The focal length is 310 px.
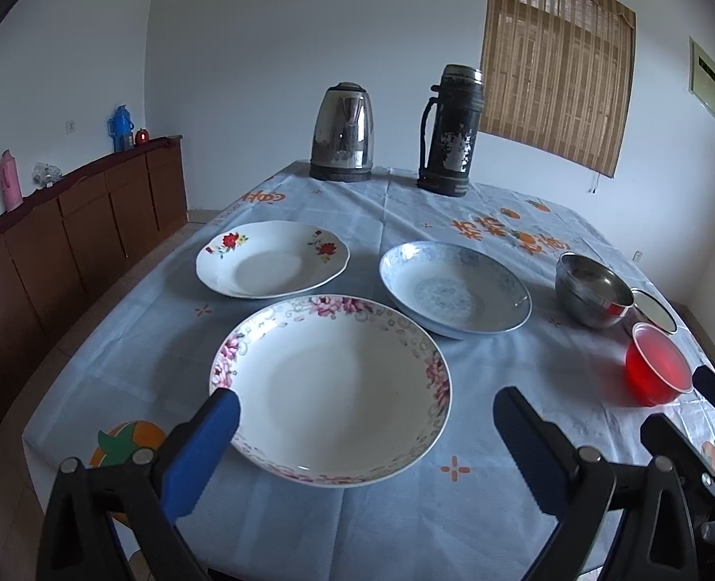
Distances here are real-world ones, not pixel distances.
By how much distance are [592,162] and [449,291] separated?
7.179 feet

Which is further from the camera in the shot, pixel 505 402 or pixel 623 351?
pixel 623 351

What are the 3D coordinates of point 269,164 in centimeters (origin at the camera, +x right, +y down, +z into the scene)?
(-63.8, -91.3, 202.8)

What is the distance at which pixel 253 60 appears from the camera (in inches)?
62.19

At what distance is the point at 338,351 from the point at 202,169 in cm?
244.2

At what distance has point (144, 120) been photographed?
1.877 meters

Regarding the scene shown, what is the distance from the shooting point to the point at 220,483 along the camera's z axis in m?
0.157

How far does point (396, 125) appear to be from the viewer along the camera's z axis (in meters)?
1.747

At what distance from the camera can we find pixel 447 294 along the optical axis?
34.6 centimetres

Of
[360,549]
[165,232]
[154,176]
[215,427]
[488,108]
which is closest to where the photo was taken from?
[215,427]

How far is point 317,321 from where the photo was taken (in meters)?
0.276

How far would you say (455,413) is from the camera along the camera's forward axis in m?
0.220

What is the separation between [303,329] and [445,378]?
0.427ft

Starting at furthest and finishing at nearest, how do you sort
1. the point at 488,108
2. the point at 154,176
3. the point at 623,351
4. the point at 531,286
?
1. the point at 154,176
2. the point at 488,108
3. the point at 531,286
4. the point at 623,351

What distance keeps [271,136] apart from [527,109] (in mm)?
1752

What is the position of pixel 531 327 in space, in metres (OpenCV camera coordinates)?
(0.202, 0.041, 0.314)

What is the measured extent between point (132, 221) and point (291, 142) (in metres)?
1.247

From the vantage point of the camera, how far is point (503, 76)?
4.762 ft

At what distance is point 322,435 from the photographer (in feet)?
0.638

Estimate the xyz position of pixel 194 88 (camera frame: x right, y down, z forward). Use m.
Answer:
(-1.241, -1.542, 1.716)

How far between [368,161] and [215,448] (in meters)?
0.757

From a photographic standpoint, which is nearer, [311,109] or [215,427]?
[215,427]

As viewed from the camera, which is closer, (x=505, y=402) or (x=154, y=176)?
(x=505, y=402)
